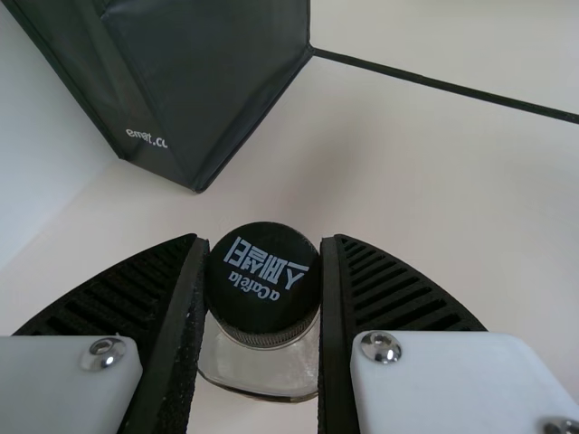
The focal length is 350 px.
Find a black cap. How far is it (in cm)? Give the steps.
Location: (262, 285)
Endpoints: (263, 222), (263, 347)
Apparent span = 347 - 222 = 125 px
Real span ≈ 4.2 cm
Depth = focal length × real span / apparent span = 350 × 4.2 / 125 = 11.8 cm
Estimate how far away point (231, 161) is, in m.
0.423
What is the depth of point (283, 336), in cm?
11.5
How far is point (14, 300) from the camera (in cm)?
34.9
